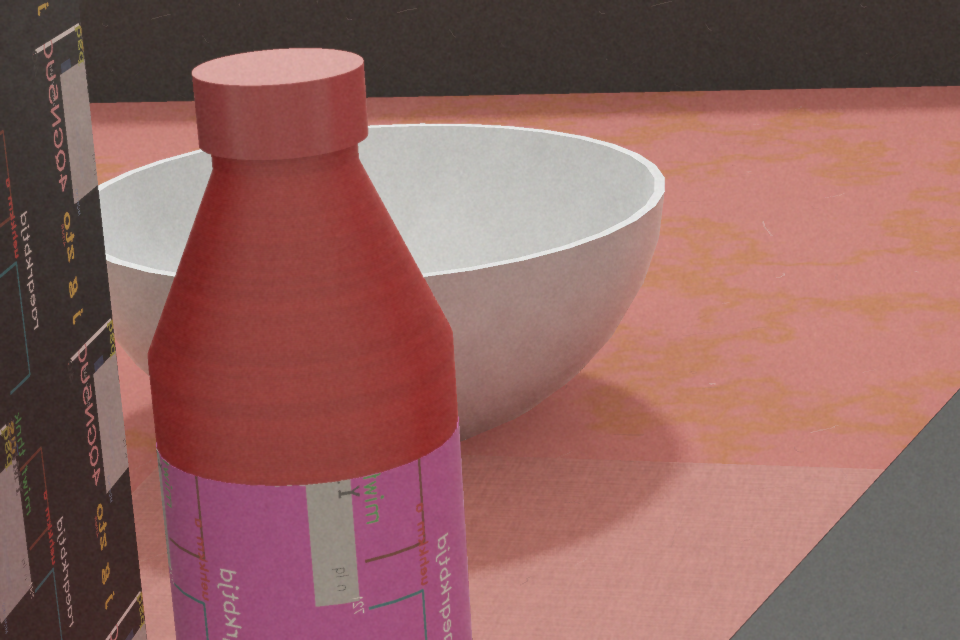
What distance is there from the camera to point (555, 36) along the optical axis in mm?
1139

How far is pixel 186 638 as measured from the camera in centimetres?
43.4

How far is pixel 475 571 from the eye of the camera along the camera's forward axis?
0.616 m

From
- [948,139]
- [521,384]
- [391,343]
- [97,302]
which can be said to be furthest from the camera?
[948,139]

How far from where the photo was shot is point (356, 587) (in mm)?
418

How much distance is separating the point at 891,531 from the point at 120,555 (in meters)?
0.192

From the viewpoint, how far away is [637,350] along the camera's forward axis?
78.1cm

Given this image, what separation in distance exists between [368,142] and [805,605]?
293 mm

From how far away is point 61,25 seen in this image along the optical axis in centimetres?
51.5

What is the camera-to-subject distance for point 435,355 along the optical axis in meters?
0.419

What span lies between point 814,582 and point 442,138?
0.890 feet

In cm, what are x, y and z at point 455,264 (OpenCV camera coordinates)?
(-0.8, -1.8, 78.8)

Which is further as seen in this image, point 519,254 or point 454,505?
point 519,254

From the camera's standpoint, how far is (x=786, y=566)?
60.8cm

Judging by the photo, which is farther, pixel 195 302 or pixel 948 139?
pixel 948 139

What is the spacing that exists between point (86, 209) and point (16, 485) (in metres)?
0.073

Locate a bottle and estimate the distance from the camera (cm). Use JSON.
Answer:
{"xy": [304, 380], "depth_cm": 40.5}

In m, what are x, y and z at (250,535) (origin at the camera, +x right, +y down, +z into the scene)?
(-0.040, 0.038, 0.414)
